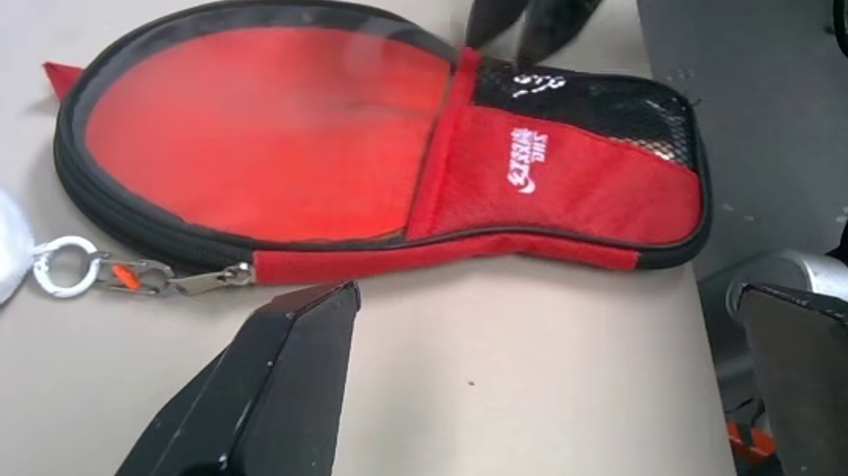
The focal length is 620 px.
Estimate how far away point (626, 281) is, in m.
0.252
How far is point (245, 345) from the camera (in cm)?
7.2
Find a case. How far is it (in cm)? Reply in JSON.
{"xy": [314, 129], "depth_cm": 26.6}
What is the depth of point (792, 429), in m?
0.087
